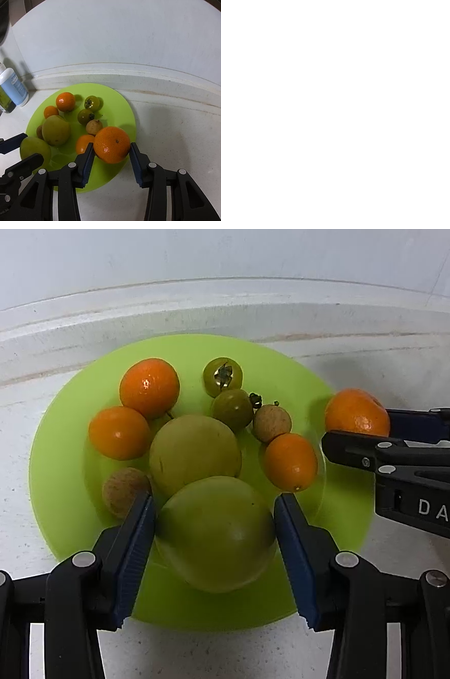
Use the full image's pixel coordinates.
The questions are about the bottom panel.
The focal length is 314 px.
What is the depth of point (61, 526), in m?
0.15
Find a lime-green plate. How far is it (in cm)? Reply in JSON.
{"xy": [55, 462], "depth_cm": 17.1}
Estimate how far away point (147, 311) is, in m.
0.24
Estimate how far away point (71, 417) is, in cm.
19.4
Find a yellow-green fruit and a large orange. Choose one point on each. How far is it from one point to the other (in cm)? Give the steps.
Yellow-green fruit: at (195, 460), depth ≈ 14.9 cm
Large orange: at (356, 414), depth ≈ 16.4 cm
Difference in the image plane ≈ 9.2 cm
Depth difference = 16.4 - 14.9 = 1.5 cm
Total distance = √(difference in the image plane² + depth difference²) = √(9.2² + 1.5²) = 9.3 cm
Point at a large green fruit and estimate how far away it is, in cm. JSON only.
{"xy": [218, 534], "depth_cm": 10.0}
